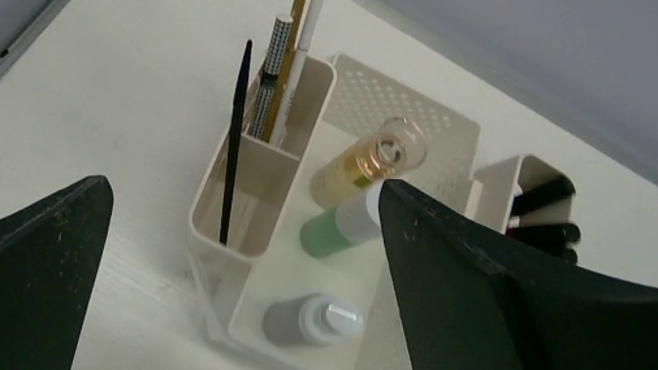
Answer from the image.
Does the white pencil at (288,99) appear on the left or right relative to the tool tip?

right

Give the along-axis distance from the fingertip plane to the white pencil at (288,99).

13.0 centimetres

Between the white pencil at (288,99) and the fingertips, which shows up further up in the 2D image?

the white pencil at (288,99)

